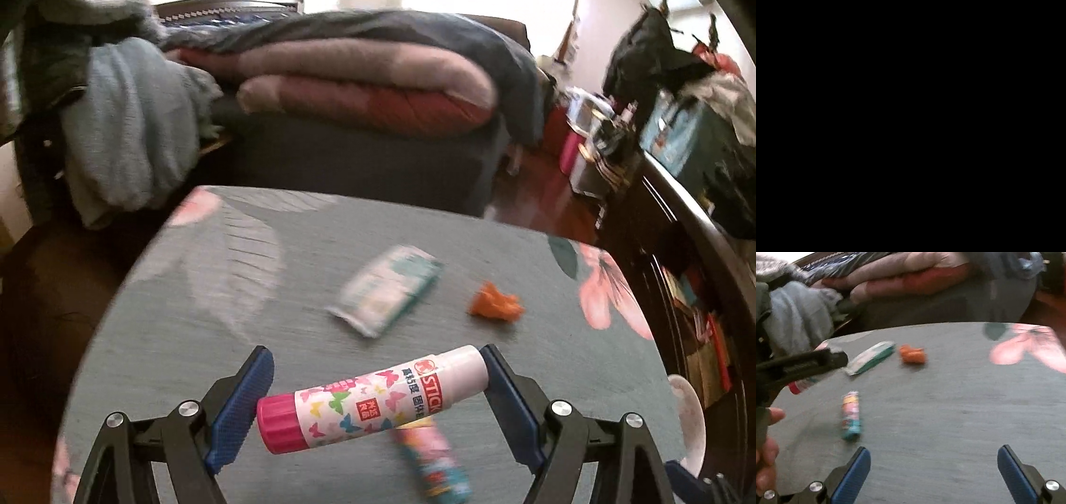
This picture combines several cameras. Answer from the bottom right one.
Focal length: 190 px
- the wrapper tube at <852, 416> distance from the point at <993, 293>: 518 mm
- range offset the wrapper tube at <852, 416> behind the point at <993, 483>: 95 mm
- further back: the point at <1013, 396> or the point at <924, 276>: the point at <924, 276>
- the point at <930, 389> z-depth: 236 mm
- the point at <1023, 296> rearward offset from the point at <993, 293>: 491 mm
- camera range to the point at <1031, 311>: 1448 mm
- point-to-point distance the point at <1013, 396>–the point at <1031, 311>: 1767 mm
